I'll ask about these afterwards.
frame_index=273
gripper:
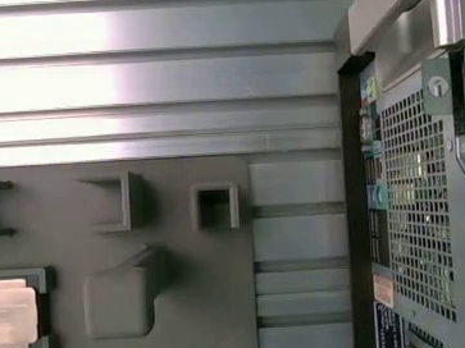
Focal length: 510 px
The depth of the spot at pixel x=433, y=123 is 240 millimeters.
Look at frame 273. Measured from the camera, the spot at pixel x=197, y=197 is 325 millimeters away.
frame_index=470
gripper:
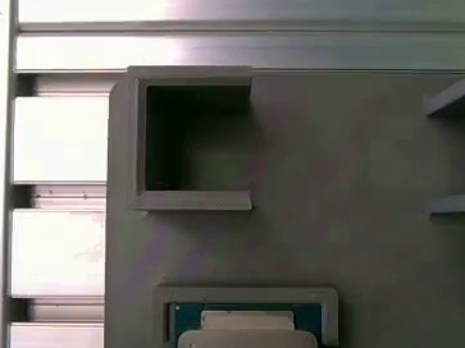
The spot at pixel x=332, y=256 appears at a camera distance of 179 millimeters.
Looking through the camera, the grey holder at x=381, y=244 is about 179 millimeters away.
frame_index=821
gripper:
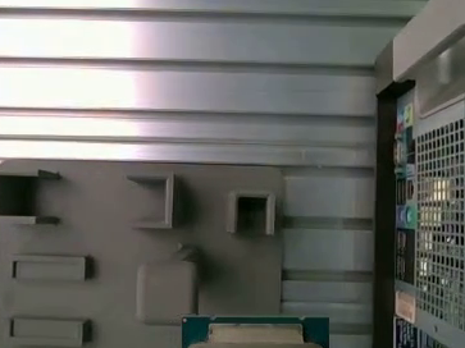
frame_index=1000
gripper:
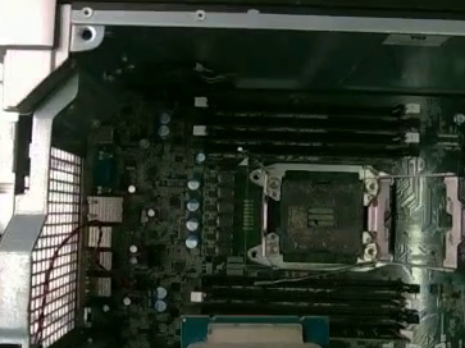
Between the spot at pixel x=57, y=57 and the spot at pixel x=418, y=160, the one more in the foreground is the spot at pixel x=57, y=57.
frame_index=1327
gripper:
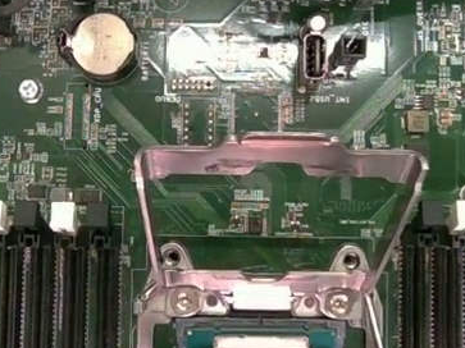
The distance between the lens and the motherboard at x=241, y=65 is 164 millimeters.
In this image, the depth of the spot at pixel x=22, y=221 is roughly 141 millimeters.
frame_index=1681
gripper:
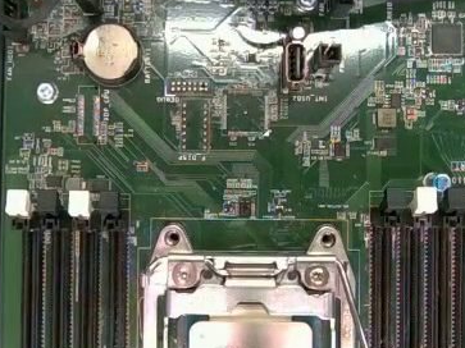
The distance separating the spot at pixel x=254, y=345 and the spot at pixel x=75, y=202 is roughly 77 millimeters.
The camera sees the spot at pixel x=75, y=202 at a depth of 164 millimeters.
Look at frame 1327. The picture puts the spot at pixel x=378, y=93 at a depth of 164 millimeters.
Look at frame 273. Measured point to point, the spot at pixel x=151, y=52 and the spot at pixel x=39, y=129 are 99 millimeters apart.
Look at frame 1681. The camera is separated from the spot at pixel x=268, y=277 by 177 millimeters.
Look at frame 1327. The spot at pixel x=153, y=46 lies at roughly 164 millimeters from the camera.
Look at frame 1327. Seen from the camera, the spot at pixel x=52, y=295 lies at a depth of 153 millimeters.
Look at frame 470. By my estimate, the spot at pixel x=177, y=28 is 192 millimeters from the camera.
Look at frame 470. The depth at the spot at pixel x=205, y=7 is 193 millimeters.
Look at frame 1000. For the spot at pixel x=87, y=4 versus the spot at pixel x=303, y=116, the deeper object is the spot at pixel x=303, y=116.
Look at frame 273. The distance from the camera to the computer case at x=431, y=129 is 246 millimeters.
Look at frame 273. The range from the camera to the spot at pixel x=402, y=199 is 288 millimeters.
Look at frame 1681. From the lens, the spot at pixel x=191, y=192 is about 183 millimeters away.
